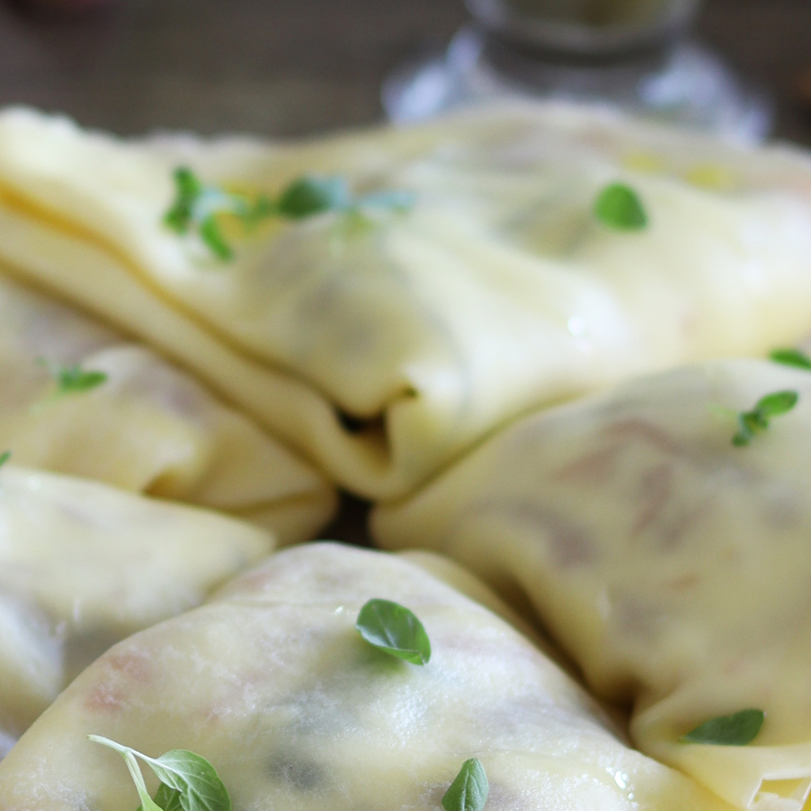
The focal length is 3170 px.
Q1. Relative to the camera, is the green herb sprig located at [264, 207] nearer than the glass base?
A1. yes

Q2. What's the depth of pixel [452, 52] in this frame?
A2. around 61.8 cm

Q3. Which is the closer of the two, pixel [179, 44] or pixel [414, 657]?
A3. pixel [414, 657]

